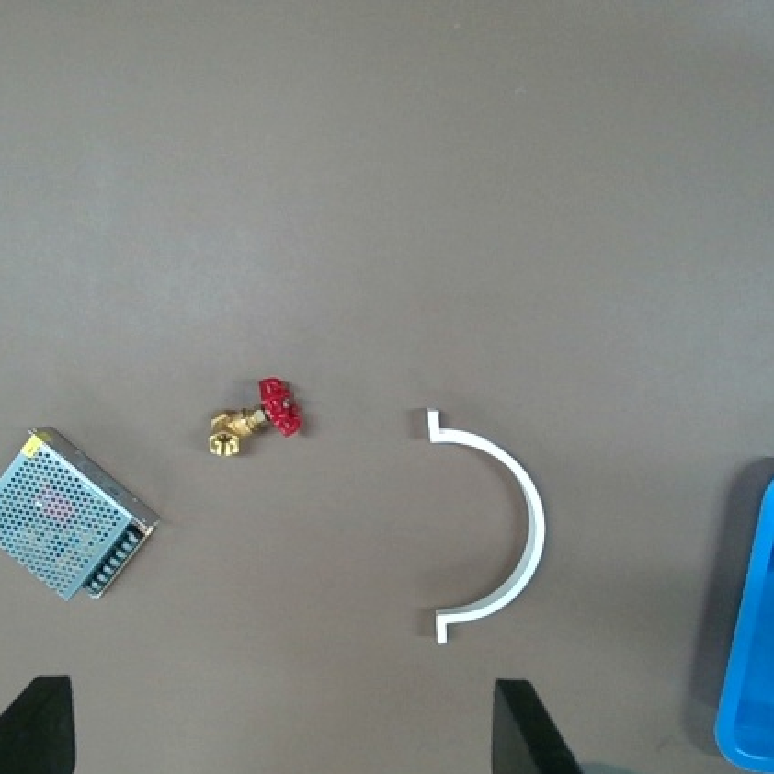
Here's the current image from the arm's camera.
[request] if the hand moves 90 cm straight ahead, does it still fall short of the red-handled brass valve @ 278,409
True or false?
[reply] false
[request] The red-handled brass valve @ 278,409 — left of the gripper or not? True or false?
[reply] true
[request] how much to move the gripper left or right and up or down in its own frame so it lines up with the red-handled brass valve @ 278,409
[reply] left 3.0 cm, then up 5.8 cm
